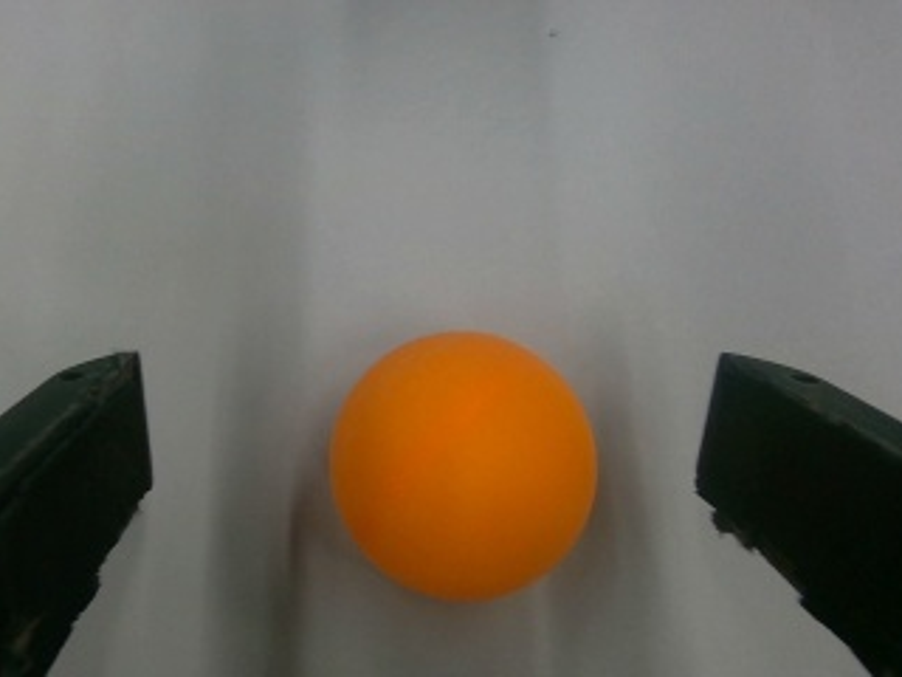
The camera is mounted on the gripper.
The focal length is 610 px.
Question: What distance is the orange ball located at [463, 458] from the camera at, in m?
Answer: 0.082 m

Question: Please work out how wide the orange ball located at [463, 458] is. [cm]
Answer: 3.9 cm

